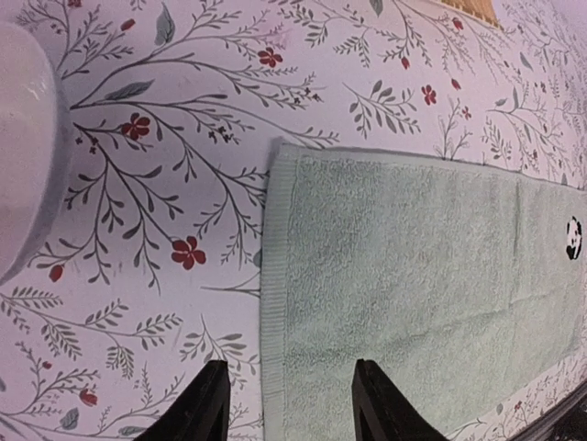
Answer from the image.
Measured left/right from the fingertips, the green towel located at 426,266 sits 4.0 in to the right.
Measured along the approach axis, the fingertips are short of the green towel located at 426,266 by 4.6 in.
